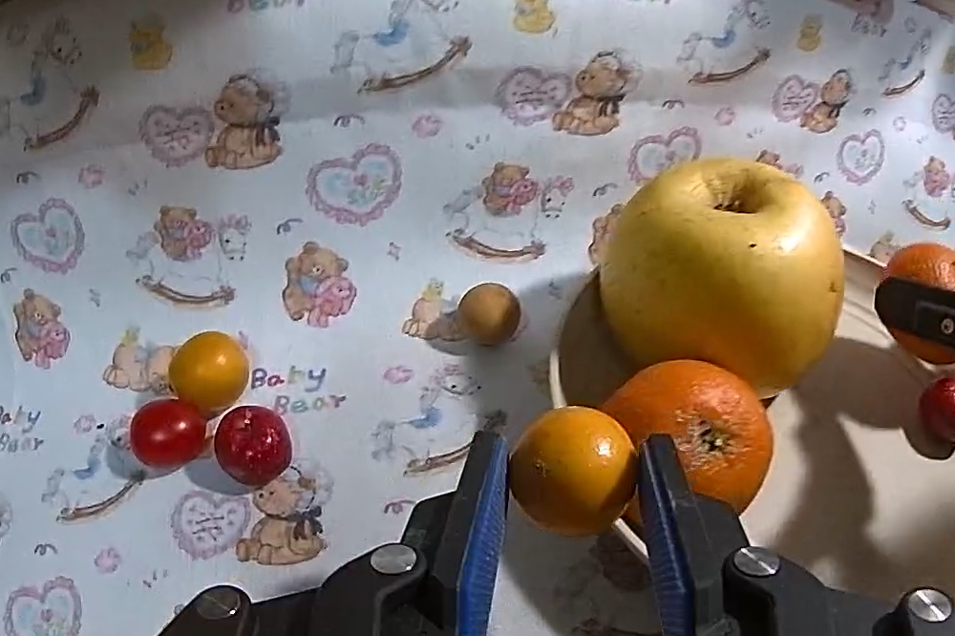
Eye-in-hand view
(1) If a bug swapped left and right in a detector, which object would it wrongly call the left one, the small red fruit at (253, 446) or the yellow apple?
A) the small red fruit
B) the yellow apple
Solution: B) the yellow apple
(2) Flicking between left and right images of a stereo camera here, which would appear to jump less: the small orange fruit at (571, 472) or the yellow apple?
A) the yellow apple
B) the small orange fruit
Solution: A) the yellow apple
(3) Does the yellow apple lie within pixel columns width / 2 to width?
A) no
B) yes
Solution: B) yes
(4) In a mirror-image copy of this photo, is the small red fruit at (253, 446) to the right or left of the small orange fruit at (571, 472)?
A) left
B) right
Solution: B) right
